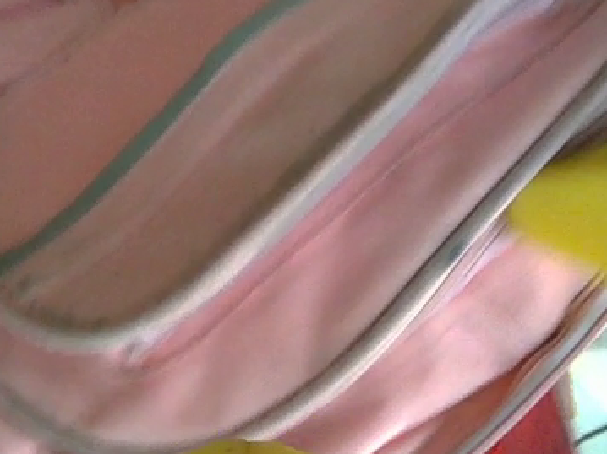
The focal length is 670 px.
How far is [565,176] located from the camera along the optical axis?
0.556 feet

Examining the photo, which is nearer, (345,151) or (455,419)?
(345,151)

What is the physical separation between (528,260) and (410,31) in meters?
0.070

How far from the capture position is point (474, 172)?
172 millimetres

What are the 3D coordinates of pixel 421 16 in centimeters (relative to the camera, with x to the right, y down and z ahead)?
(3.1, -5.7, 18.6)

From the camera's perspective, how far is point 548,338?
0.193 m

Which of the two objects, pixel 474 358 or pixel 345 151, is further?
pixel 474 358

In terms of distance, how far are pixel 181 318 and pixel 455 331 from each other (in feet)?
0.248

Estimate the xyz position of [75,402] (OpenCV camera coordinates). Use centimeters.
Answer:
(-6.5, 5.0, 18.3)

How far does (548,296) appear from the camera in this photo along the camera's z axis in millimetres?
191

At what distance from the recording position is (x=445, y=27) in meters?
0.174

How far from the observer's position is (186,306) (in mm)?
163

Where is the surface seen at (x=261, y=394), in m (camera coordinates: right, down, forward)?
(-0.011, 0.044, 0.176)

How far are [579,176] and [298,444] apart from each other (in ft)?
0.327

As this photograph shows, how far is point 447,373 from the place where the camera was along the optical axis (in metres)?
0.190

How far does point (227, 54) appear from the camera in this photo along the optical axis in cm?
19.5

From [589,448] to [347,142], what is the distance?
47.1 centimetres

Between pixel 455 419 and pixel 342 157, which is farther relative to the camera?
pixel 455 419

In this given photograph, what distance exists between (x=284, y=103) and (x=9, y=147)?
0.342ft

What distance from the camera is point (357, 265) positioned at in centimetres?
17.2

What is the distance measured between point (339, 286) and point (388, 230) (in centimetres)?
1.9
